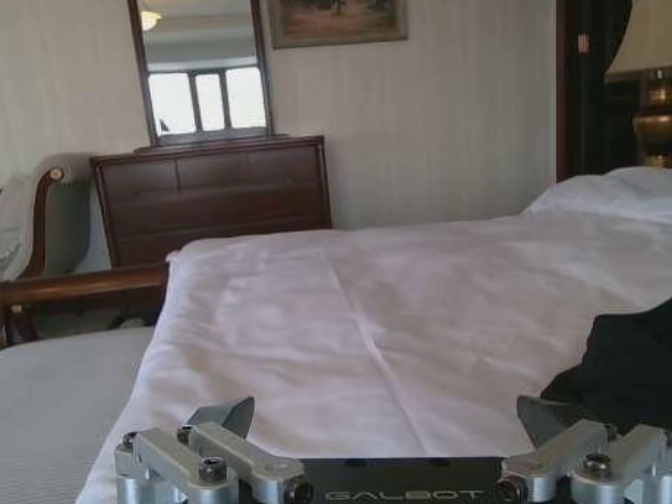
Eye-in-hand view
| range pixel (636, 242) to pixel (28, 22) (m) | 3.22 |
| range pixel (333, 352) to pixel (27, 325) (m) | 2.18 |
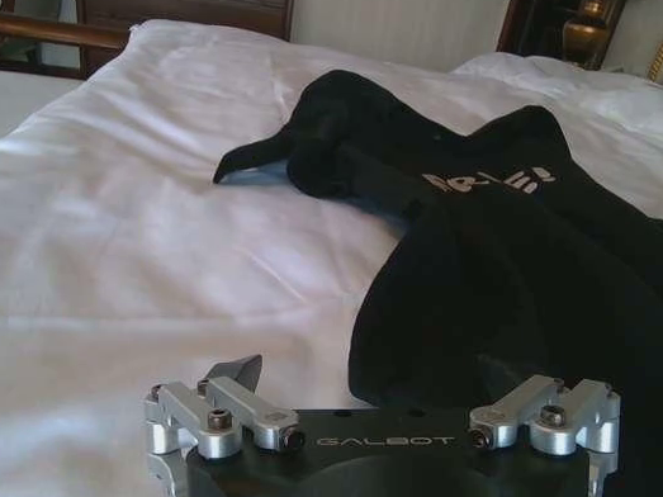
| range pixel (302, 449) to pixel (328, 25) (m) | 3.59 |
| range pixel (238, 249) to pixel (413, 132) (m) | 0.33 |
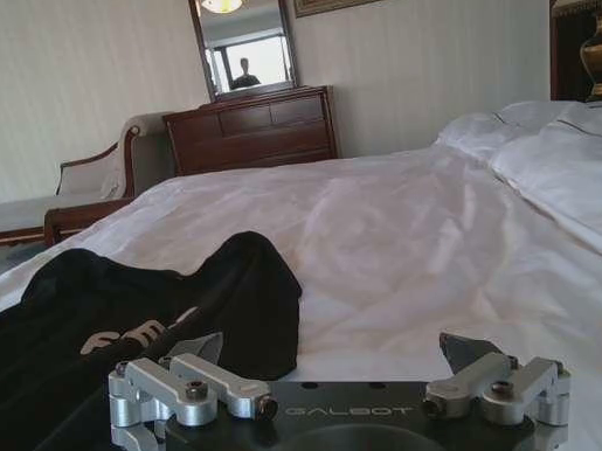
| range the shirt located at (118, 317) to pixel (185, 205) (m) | 0.65 |
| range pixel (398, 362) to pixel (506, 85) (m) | 3.37 |
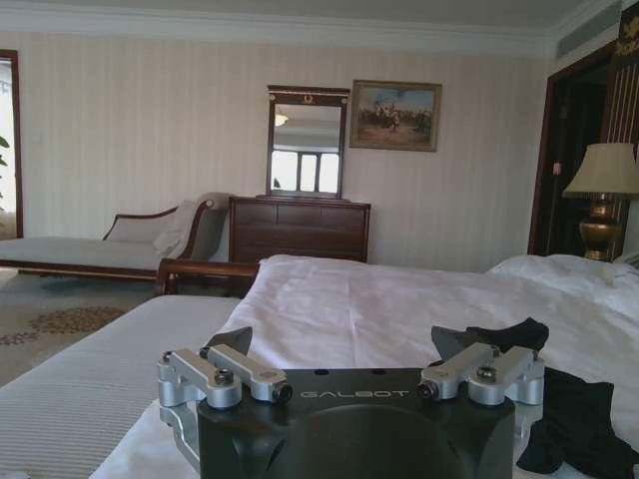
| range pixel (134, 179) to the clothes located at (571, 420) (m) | 3.89 |
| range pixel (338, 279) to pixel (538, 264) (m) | 0.92 |
